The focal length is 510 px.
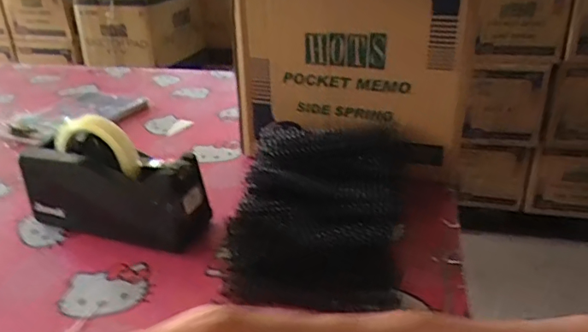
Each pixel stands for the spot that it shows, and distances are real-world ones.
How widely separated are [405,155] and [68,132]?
40.3 cm

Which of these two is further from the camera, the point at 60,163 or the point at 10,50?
the point at 10,50

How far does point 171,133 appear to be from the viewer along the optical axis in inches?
32.88

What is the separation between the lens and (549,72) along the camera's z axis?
5.489 feet

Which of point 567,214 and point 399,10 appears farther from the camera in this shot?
point 567,214

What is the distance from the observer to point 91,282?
50.4 cm

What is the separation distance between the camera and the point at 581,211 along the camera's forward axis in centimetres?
185.6

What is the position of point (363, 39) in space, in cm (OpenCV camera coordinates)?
(8.3, -15.0, 61.0)

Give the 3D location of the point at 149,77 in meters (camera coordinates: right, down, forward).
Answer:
(-0.322, -0.198, 1.143)

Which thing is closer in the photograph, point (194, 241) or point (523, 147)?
point (194, 241)

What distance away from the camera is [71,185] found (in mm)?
551

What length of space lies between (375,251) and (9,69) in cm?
107.9

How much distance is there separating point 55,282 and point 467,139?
155.3 cm

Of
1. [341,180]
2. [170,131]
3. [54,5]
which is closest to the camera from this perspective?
[341,180]

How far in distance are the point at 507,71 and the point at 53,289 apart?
155.4 cm

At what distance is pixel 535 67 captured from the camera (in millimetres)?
1665

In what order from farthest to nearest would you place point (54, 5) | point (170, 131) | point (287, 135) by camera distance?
point (54, 5)
point (170, 131)
point (287, 135)

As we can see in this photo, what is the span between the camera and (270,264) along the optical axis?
490mm

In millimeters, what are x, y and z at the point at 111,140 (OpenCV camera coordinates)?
(-194, -27, 543)

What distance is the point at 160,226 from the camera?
21.02 inches

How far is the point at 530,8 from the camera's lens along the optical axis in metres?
1.548

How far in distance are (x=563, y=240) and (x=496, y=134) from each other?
0.510 m

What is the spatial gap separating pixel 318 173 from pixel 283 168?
1.57 inches
